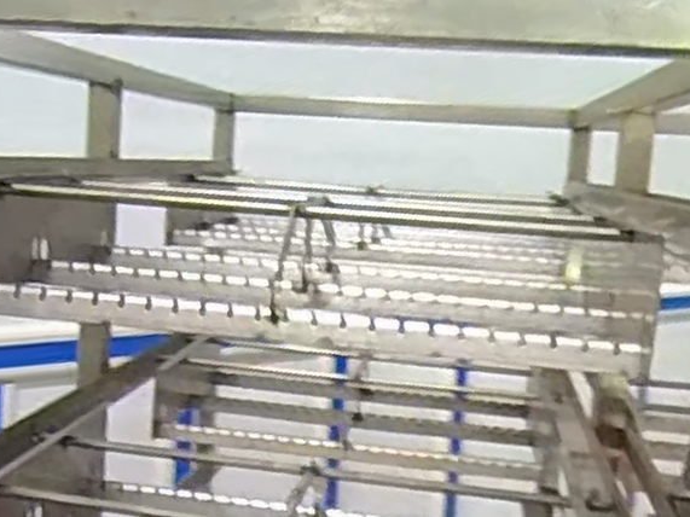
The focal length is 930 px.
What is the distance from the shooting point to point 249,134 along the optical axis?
72.49 inches

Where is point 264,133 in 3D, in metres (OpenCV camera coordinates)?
(-0.160, -0.248, 1.830)

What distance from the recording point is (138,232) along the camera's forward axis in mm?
680

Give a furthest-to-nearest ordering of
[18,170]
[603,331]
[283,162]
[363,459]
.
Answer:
[283,162] → [363,459] → [18,170] → [603,331]

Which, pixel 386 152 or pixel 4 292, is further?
pixel 386 152

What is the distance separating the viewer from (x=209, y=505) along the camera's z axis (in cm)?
58.5

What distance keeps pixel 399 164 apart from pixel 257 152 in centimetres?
33.7

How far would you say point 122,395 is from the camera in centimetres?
70.6

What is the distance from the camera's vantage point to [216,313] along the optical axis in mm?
397

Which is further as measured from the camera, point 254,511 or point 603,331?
point 254,511

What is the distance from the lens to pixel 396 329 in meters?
0.388

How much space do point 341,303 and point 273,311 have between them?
85mm

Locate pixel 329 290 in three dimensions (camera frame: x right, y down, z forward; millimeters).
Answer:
(-8, 17, 480)

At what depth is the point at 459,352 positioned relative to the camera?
0.380 meters

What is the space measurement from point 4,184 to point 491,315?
0.825ft

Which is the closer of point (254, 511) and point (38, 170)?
point (38, 170)

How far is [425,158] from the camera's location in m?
1.999

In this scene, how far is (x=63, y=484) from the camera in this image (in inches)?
22.38

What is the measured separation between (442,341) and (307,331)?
0.186ft

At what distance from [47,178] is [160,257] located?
3.56 inches

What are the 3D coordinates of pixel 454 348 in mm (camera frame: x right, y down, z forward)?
(45, 37, 381)

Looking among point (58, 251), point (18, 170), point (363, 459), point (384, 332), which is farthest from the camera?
point (363, 459)

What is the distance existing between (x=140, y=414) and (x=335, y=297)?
0.295 m
